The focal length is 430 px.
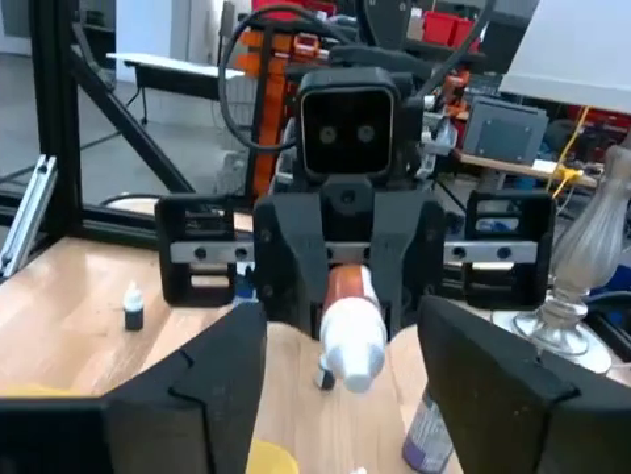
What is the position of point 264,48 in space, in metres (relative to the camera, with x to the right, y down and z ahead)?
(-0.275, -1.012, 2.266)

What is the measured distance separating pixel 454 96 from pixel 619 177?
71.70 inches

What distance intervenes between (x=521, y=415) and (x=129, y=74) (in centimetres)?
507.7

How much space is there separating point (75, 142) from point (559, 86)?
0.52m

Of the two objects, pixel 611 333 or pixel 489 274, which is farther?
pixel 611 333

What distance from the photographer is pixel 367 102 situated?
19.8 centimetres

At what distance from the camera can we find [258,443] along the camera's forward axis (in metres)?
0.25

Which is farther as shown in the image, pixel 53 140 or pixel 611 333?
pixel 611 333

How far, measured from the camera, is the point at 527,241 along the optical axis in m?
0.20

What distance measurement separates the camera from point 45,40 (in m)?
0.45

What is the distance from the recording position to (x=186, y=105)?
4458 millimetres

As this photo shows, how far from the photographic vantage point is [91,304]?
0.43 m

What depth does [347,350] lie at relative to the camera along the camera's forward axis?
100 millimetres

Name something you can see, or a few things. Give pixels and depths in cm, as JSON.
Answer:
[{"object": "pale cap", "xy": [351, 353], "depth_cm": 9.9}]

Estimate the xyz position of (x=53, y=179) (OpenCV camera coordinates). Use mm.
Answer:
(-322, -70, 507)

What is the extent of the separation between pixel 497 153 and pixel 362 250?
83.45 inches

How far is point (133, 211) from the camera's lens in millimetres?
627

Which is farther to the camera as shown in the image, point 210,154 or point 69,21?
point 210,154
